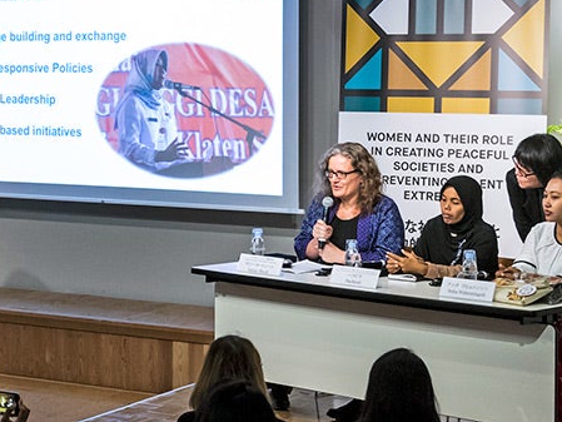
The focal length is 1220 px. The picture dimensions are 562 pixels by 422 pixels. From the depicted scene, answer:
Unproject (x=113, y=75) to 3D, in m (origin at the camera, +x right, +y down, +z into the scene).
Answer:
(-0.98, -0.79, 7.12)

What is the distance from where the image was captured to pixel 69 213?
7.50 metres

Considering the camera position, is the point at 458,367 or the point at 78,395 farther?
the point at 78,395

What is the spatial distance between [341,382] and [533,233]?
99cm

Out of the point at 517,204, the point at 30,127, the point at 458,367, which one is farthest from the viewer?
the point at 30,127

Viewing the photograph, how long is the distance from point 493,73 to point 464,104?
207mm

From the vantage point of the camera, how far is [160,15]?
22.9 feet

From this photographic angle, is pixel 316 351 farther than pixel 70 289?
No

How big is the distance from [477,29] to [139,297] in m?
2.63

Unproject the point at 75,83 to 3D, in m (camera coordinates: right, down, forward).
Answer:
(-1.22, -0.76, 7.21)

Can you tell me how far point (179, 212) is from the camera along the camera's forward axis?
717cm

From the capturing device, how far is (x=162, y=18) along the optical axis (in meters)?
6.96

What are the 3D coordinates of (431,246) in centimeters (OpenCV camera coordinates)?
(63, 15, 511)

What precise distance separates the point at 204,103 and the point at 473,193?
2.37 metres

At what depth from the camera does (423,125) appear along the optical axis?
612cm

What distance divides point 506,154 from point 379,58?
852 mm

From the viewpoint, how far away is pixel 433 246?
5.09m

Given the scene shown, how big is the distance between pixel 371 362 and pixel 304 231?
3.00ft

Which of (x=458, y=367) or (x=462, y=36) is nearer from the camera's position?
(x=458, y=367)

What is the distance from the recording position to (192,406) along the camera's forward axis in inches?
130

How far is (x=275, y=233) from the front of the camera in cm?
688

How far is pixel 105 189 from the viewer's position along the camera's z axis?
23.6 feet

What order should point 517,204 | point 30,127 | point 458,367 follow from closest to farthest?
point 458,367
point 517,204
point 30,127
